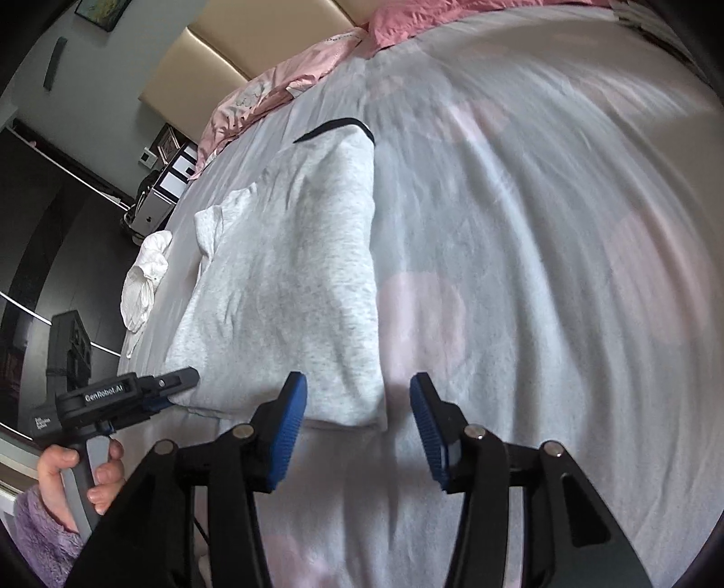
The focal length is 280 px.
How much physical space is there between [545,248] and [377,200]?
124mm

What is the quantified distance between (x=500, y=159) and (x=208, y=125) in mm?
1066

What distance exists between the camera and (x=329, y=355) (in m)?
0.14

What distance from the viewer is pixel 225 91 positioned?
796mm

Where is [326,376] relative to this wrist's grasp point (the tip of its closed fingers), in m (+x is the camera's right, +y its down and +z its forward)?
(-0.017, -0.001, 0.004)

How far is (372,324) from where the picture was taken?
5.42 inches

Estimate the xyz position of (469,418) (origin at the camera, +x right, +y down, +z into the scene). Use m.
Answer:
(0.049, 0.050, 0.108)

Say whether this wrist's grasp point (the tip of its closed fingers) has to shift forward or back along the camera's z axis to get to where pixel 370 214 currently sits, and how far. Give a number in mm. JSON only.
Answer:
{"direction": "forward", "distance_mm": 49}

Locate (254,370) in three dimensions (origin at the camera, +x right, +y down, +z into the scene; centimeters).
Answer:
(-6.8, 4.2, 16.8)

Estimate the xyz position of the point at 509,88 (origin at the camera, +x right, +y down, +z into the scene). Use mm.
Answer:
(136, -195, 165)

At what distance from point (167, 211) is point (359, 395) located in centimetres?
136.8

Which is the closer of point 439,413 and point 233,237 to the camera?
point 439,413

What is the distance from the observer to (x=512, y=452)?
0.07 m

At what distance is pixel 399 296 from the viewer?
0.15 meters

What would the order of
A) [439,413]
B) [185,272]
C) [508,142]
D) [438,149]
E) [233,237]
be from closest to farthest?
[439,413] < [508,142] < [438,149] < [233,237] < [185,272]

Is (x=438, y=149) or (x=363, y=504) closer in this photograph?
(x=363, y=504)

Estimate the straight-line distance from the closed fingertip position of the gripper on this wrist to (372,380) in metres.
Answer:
0.007

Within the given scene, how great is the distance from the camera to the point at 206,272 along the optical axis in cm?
25.3

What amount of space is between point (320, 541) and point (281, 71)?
1.05 m

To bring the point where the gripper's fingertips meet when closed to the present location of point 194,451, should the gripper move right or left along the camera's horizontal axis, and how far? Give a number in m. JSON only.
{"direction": "left", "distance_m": 0.053}

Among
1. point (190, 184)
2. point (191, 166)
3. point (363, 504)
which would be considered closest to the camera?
point (363, 504)

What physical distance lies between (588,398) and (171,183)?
1.44 metres

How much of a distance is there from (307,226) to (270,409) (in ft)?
0.42

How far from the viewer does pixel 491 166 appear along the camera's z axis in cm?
14.8

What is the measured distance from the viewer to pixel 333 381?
13.1 centimetres

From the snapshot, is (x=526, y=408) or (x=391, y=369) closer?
(x=526, y=408)

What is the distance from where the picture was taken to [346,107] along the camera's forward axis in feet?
1.04
